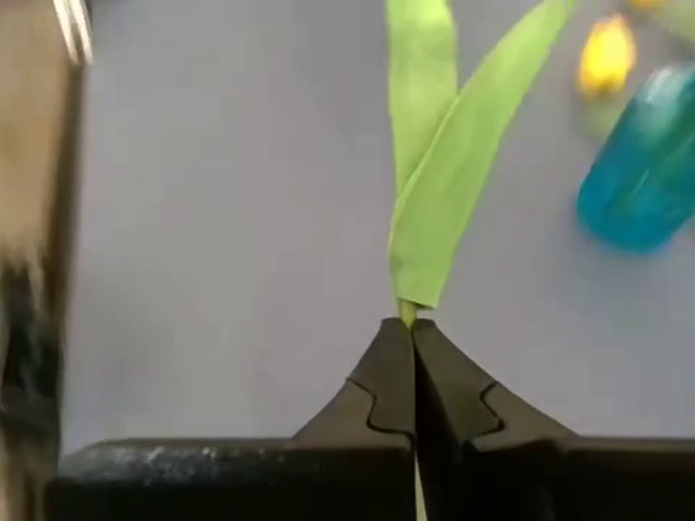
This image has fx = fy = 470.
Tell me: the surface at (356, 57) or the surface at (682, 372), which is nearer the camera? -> The surface at (682, 372)
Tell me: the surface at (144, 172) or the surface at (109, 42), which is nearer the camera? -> The surface at (144, 172)
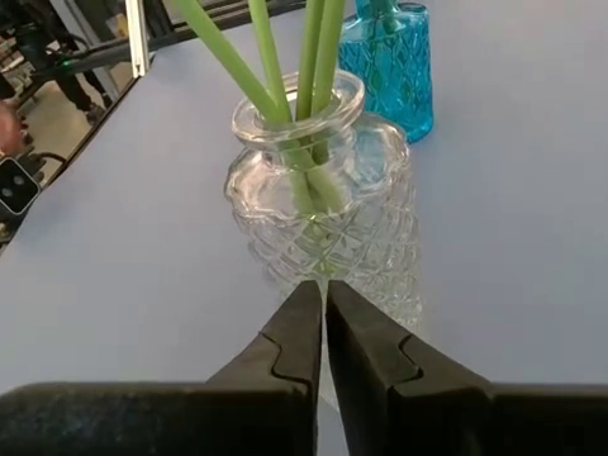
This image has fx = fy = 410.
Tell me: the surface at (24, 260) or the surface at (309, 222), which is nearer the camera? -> The surface at (309, 222)
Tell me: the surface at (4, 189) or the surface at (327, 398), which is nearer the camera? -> The surface at (327, 398)
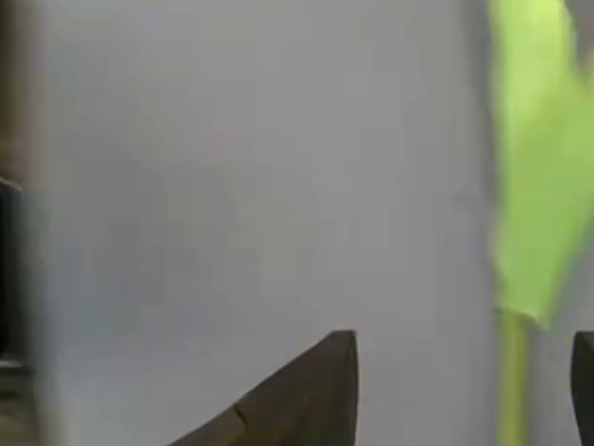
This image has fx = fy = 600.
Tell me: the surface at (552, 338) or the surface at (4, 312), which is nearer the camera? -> The surface at (552, 338)
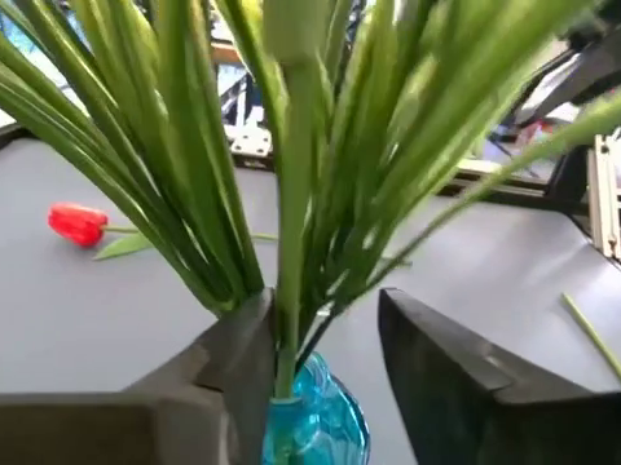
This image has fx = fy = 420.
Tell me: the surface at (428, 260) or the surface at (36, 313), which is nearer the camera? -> The surface at (36, 313)
